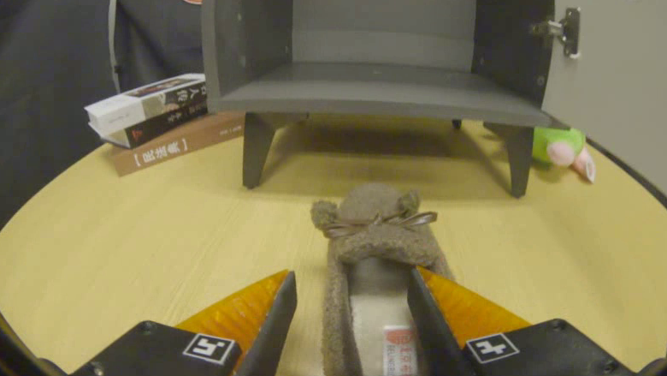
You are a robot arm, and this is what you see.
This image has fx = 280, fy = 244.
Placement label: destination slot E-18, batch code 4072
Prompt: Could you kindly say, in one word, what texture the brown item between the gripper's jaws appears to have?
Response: Fuzzy

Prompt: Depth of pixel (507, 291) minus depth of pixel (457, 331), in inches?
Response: About 4.2 in

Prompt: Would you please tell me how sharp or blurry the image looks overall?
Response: Slightly soft and blurry

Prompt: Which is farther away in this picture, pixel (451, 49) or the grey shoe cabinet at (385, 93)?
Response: Pixel (451, 49)

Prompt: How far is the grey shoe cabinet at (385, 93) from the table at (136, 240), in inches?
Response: About 12.6 in

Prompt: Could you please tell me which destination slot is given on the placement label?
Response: Slot E-18

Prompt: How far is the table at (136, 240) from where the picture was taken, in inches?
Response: About 9.7 in

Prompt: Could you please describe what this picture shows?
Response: A two-jawed gripper is positioned over a fuzzy brown slipper-like item on a round wooden table, with a small open grey cabinet on legs, some stacked books and a green and pink object behind it.

